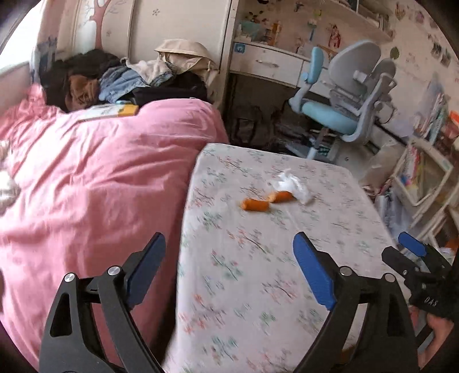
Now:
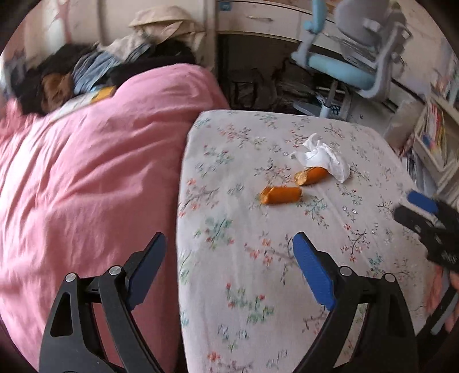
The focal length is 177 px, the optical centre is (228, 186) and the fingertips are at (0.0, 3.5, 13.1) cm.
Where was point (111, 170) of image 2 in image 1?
[143, 171]
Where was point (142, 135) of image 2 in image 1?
[166, 153]
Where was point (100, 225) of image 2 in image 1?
[132, 205]
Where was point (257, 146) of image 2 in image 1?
[245, 173]
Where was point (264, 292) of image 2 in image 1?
[237, 260]
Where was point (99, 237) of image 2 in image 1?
[131, 212]
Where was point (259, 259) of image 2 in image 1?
[236, 240]
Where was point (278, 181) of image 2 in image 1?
[255, 197]
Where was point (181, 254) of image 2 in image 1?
[185, 230]
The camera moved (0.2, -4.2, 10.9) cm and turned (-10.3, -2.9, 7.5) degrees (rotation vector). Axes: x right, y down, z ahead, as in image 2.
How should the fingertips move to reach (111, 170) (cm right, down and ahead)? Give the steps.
Same point in image 1: (143, 171)
Lens distortion: too large to triangulate
Depth ≈ 19.1 cm
Right of the camera ≈ -14.9 cm
Down from the camera ≈ -2.1 cm
From the fingertips = (right, down, depth) − fingertips = (-14.9, -2.1, 19.1) − (0.0, 3.5, 13.1) = (-14.9, -5.6, 6.0) cm
Would the fingertips close on that exact spot? no
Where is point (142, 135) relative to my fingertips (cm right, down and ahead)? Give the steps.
Same point in image 1: (166, 153)
Lens distortion: too large to triangulate
Depth ≈ 24.0 cm
Right of the camera ≈ -13.1 cm
Down from the camera ≈ -7.8 cm
From the fingertips = (right, down, depth) − fingertips = (-13.1, -7.8, 24.0) − (0.0, 3.5, 13.1) = (-13.1, -11.3, 10.9) cm
Would the fingertips close on that exact spot? no
